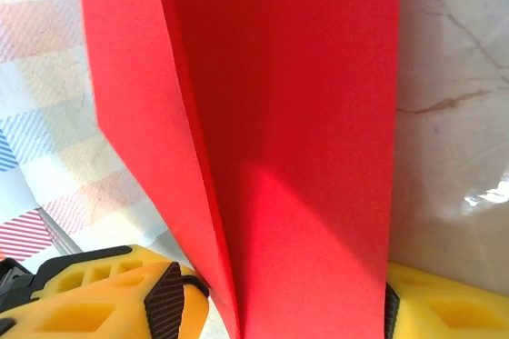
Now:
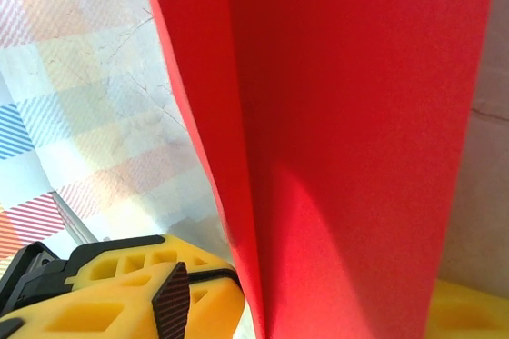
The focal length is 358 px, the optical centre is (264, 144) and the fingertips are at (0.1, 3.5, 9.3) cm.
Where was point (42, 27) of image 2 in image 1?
[20, 46]
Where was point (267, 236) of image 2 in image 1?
[234, 235]
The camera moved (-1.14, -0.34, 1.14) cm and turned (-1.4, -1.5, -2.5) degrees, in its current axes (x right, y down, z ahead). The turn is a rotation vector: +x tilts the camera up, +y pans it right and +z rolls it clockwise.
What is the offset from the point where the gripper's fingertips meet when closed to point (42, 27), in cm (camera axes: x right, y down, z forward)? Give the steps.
Same point in image 1: (20, 46)
Lens distortion: small
With the camera's turn undone = (20, 46) rotated by (1.4, 1.5, 2.5) degrees = (36, 28)
Disparity in x = 36 − 42 = -6 px, too small to triangulate
Estimated depth ≈ 25.7 cm
Right of the camera ≈ -16.2 cm
Down from the camera ≈ -8.5 cm
From the fingertips = (right, down, depth) − fingertips = (-16.2, -8.5, 25.7) − (0.1, 3.5, 9.3) = (-16.3, -12.0, 16.4) cm
Is that point where the fingertips would close? no
